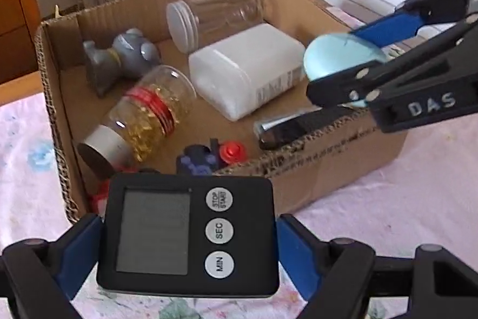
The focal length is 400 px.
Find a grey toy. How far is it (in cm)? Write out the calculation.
Position in the image: (133, 54)
Opposite edges: (86, 72), (150, 41)
Span in pixels = √((150 - 86)² + (72 - 41)²) = 71 px
True span ≈ 6.4 cm
Depth = focal length × true span / span in pixels = 400 × 6.4 / 71 = 36.1 cm
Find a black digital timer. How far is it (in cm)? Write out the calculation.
Position in the image: (178, 235)
Opposite edges: (104, 232), (275, 239)
Span in pixels = √((275 - 104)² + (239 - 232)²) = 171 px
True span ≈ 6.0 cm
Depth = focal length × true span / span in pixels = 400 × 6.0 / 171 = 14.0 cm
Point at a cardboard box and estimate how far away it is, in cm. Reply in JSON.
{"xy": [346, 149], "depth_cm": 25.4}
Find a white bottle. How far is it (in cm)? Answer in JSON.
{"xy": [238, 73], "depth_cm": 30.7}
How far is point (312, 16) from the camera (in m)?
0.364
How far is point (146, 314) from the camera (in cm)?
23.6
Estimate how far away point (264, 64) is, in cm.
31.6
